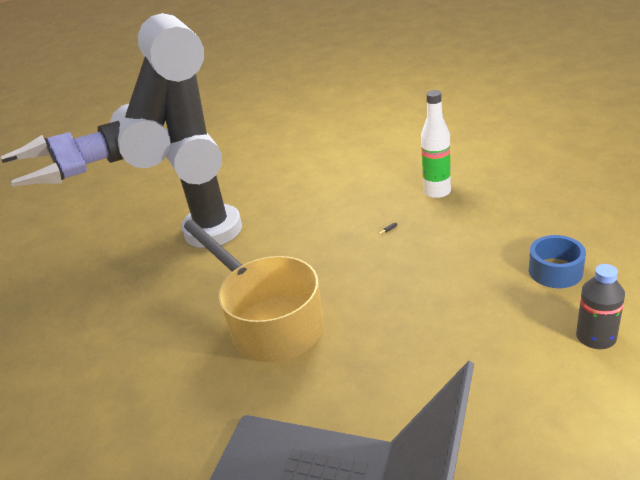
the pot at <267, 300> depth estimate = 1.209 m.
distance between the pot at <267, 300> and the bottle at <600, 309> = 0.570 m.
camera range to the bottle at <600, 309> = 0.968 m.
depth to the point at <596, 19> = 2.156 m.
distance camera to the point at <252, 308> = 1.196 m.
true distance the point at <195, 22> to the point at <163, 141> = 1.680 m.
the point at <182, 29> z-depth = 1.136 m.
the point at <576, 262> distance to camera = 1.113 m.
